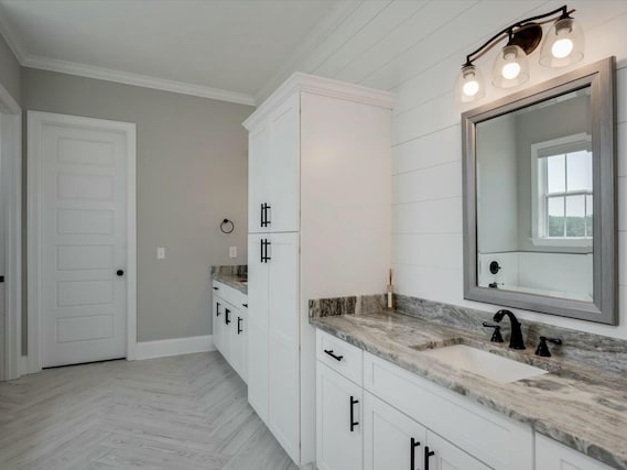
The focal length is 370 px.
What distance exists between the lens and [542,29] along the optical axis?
140cm

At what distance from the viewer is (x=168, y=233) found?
4.01 meters

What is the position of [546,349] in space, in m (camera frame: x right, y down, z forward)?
(0.83, 0.41, 1.33)

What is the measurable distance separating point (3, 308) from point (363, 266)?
10.7ft

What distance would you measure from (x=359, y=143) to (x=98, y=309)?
3.23 meters

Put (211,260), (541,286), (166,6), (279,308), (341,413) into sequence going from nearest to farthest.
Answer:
(541,286), (341,413), (279,308), (166,6), (211,260)

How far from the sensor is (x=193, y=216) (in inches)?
162

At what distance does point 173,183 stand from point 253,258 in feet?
6.35

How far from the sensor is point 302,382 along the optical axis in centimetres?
201

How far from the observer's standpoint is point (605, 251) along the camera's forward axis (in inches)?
47.8

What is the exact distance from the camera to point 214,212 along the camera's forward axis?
4214 millimetres

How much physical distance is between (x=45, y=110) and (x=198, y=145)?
4.58 feet

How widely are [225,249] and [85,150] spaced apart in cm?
170

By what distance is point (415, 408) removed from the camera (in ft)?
4.23

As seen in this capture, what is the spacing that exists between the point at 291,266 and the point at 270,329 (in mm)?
521

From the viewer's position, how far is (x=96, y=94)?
3.75m

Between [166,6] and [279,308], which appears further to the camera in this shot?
[166,6]

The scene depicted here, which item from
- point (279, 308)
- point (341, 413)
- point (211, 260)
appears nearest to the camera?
point (341, 413)

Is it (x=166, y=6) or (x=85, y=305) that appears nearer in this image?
(x=166, y=6)

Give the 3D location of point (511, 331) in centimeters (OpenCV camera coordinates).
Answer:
(77, 38, 144)

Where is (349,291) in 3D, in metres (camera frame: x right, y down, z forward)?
(0.21, 0.32, 2.12)

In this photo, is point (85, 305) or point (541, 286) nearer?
point (541, 286)

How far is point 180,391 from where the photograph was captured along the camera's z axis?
3122 millimetres
